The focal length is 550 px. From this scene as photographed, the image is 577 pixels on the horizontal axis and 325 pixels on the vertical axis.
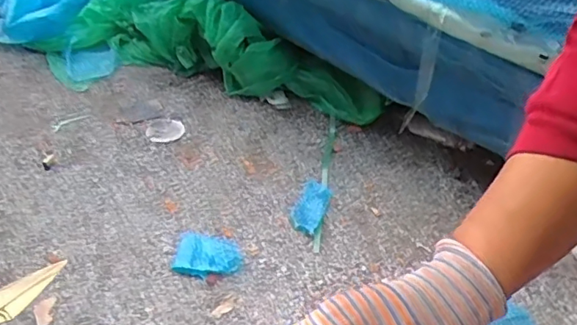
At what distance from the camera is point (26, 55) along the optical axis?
1.858 m

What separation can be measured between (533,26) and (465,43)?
0.503 feet

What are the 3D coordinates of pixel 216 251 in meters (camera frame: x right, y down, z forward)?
(-0.173, 0.214, 1.328)

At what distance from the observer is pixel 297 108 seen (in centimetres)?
181.3

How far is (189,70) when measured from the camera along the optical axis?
1.869 metres

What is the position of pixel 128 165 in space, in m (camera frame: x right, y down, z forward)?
(-0.455, 0.009, 1.556)

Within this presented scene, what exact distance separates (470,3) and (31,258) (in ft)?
3.803

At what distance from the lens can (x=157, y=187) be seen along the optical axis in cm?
150.5

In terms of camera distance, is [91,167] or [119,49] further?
[119,49]

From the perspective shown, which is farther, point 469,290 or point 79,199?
point 79,199

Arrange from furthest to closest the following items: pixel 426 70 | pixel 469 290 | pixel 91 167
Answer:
pixel 91 167 > pixel 426 70 > pixel 469 290

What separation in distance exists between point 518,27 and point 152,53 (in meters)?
1.177

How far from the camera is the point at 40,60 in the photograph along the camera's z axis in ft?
6.020

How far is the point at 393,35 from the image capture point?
56.09 inches

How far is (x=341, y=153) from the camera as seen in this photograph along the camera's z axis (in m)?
1.679

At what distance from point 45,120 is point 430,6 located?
3.798 ft

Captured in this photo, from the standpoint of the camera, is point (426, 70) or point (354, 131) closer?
point (426, 70)

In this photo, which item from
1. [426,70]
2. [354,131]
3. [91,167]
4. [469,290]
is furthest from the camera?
[354,131]

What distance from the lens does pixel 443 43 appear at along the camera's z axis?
1.258 m

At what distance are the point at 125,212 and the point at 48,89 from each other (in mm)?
594

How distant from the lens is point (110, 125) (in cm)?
167.7

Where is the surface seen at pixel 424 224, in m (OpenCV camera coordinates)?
(0.365, 0.166, 1.472)

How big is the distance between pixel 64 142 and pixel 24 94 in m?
0.275
